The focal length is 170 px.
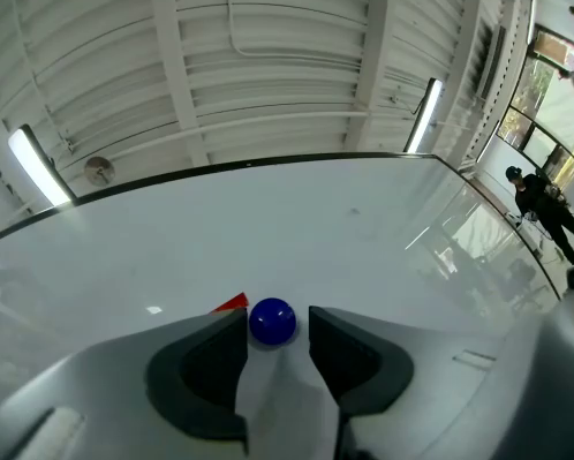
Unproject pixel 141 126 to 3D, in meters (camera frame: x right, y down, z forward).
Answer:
(-1.004, -0.718, 0.860)

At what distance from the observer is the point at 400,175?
0.224 m

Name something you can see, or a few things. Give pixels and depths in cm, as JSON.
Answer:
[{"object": "blue magnet", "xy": [272, 323], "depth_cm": 9.5}]

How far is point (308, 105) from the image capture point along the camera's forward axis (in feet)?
4.113

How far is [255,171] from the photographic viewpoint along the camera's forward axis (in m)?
0.215

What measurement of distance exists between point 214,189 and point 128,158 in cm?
143.2

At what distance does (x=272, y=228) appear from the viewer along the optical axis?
0.142 metres

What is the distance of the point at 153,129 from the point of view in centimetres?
92.4

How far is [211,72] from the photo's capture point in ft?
2.702

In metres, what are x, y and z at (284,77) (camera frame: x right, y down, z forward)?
(-0.007, -1.112, 1.019)

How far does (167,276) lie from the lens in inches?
4.76

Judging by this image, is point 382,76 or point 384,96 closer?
point 382,76

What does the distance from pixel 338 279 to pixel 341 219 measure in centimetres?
5.5

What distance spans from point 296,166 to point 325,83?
1.471 metres

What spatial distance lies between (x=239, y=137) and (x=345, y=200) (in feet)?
4.563

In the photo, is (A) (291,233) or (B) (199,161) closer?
(A) (291,233)

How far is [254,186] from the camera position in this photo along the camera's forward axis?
19.1cm

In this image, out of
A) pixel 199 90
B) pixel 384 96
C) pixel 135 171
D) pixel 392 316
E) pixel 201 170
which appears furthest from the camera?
pixel 384 96
